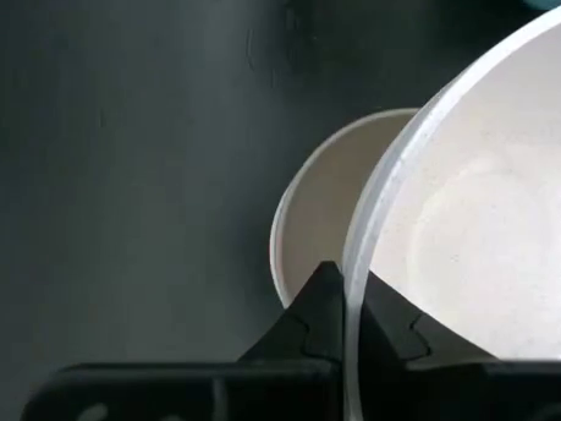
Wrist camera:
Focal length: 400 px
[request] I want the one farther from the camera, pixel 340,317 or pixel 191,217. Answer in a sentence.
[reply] In terms of distance to the camera, between pixel 340,317 and pixel 191,217 the larger belongs to pixel 191,217.
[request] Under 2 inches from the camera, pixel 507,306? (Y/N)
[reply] N.
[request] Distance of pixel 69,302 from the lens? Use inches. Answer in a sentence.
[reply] The distance from the camera to pixel 69,302 is 12.2 inches.
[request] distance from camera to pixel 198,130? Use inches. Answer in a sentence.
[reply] From the viewpoint of this photo, pixel 198,130 is 12.5 inches away.
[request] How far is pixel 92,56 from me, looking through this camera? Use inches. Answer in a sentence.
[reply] Pixel 92,56 is at a depth of 12.3 inches.
